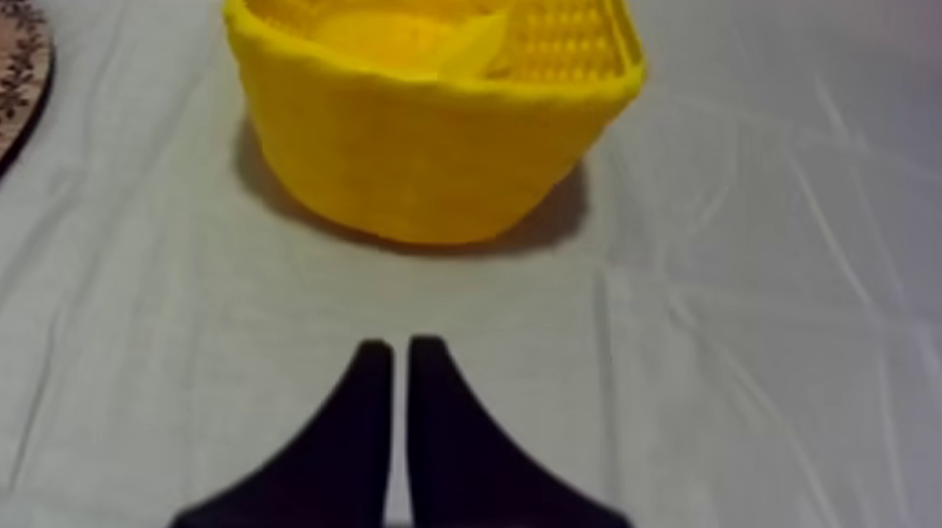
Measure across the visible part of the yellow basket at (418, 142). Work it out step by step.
Real span: about 16.6 cm
Edges: (239, 66), (644, 66)
Span in the image = 644 - 239 = 405 px
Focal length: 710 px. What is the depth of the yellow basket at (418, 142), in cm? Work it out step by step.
Distance from the camera = focal length * real span / span in the image = 710 * 16.6 / 405 = 29.1 cm
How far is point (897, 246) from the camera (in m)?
0.414
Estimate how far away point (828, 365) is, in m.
0.335
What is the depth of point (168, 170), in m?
0.338
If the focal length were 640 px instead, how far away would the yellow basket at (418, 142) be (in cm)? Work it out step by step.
Distance from the camera = focal length * real span / span in the image = 640 * 16.6 / 405 = 26.2 cm
